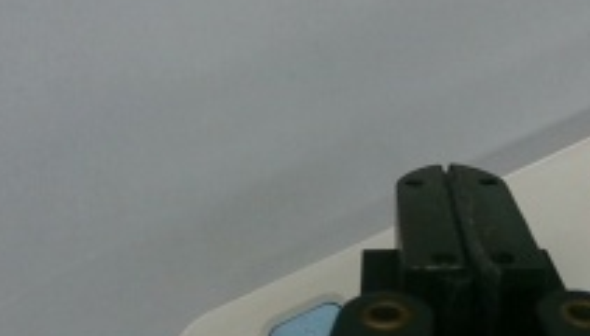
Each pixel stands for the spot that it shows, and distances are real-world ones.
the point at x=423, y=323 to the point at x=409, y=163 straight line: 11 cm
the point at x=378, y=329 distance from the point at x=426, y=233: 2 cm
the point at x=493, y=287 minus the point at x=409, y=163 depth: -10 cm
